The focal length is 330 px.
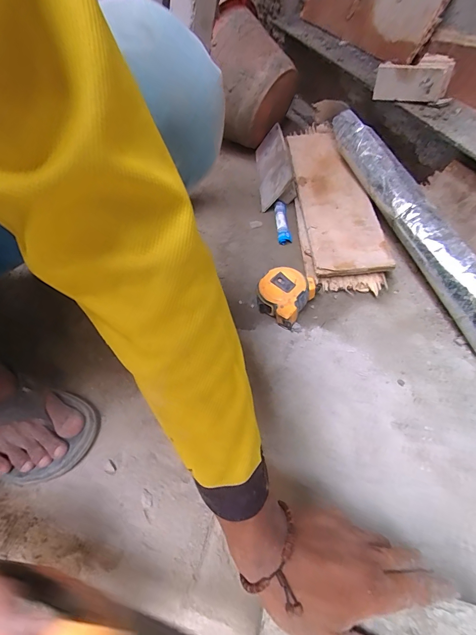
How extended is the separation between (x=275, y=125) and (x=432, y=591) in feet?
2.40

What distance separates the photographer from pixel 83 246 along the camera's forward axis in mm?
151

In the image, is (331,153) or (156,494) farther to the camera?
(331,153)

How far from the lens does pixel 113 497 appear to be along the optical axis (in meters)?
0.38

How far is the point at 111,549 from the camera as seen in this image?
0.36m

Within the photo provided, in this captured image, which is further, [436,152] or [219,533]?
[436,152]

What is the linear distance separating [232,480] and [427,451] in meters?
0.29

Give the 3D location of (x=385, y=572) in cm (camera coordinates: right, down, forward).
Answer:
(10.8, 18.8, 24.5)

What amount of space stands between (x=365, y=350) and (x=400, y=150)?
1.315ft

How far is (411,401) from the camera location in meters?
0.43

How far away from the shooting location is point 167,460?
0.40 meters

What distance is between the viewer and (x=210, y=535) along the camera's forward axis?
0.36m

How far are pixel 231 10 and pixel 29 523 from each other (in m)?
0.87

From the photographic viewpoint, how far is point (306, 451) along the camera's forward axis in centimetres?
40.3

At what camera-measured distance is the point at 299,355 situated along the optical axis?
0.47 m

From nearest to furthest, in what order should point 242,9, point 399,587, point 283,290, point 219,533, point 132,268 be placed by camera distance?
point 132,268 < point 399,587 < point 219,533 < point 283,290 < point 242,9

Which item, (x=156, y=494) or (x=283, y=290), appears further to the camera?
(x=283, y=290)

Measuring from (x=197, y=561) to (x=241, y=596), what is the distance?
5.4 centimetres

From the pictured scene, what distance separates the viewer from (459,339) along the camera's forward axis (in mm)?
471

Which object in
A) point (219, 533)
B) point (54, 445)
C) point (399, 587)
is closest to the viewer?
point (399, 587)

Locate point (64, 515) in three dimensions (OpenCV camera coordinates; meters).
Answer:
(-0.198, 0.225, 0.379)

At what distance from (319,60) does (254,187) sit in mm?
296

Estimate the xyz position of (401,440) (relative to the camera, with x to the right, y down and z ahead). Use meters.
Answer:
(0.198, 0.148, 0.402)
